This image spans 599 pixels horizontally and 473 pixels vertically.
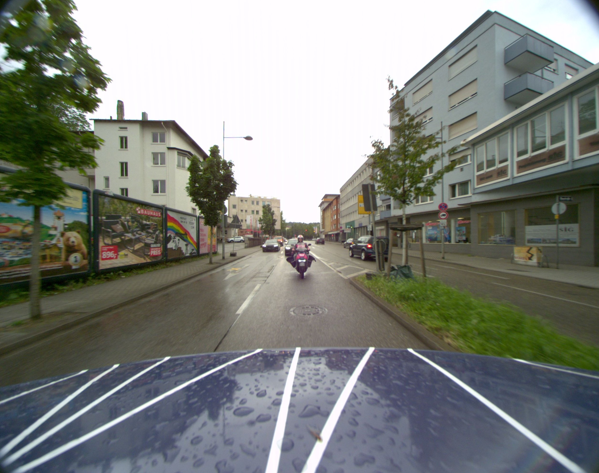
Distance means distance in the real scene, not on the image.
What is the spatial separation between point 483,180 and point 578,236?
6196mm

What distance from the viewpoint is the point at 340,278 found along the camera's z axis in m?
8.77

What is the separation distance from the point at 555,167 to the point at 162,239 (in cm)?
2073

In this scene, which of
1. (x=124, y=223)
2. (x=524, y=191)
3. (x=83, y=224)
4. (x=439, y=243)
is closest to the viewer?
(x=83, y=224)

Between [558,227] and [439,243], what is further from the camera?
[439,243]

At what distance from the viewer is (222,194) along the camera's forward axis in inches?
500

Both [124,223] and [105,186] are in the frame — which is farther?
[105,186]

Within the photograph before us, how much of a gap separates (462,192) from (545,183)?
6.61m

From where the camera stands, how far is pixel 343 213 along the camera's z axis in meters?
55.4

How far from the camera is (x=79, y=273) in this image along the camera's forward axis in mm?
6609

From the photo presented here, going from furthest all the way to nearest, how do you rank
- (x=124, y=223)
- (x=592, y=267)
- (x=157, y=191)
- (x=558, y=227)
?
1. (x=157, y=191)
2. (x=558, y=227)
3. (x=592, y=267)
4. (x=124, y=223)

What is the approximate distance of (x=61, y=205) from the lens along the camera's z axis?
4.27 meters

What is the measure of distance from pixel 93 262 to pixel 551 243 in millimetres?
22191

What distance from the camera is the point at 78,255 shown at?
660cm

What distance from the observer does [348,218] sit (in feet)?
169

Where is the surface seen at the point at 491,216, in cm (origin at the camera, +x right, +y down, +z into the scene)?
(1493, -151, 1699)

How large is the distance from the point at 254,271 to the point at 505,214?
17050mm

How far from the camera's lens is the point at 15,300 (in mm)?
5226

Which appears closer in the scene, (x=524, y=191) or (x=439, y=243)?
(x=524, y=191)

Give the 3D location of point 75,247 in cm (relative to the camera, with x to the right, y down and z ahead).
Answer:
(-676, 32, 652)

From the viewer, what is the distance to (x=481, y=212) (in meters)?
16.3

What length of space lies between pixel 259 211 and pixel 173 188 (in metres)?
44.9

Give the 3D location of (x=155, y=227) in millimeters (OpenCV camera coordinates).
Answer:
(-6861, -412, 10343)
